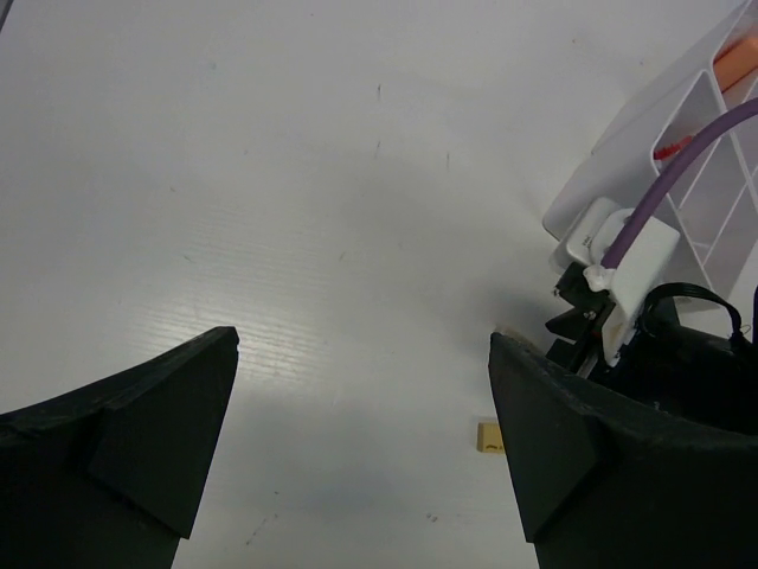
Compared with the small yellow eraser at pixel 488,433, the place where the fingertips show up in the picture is higher.
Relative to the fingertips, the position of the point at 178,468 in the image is lower.
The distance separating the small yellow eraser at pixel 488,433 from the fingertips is 24.9 centimeters.
